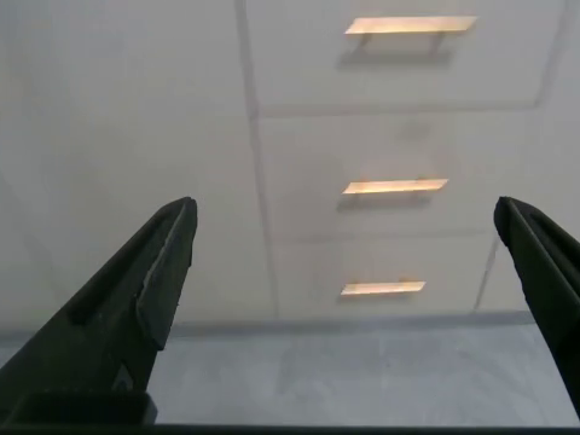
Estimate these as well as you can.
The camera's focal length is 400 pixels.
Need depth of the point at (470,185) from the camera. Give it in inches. 22.9 inches
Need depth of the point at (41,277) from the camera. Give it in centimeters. 72.2 centimeters
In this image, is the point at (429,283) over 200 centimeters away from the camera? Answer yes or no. No
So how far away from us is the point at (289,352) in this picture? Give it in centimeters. 82.5 centimeters
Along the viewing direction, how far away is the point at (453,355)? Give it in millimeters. 782 millimeters
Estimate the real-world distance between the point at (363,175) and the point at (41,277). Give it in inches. 23.0 inches
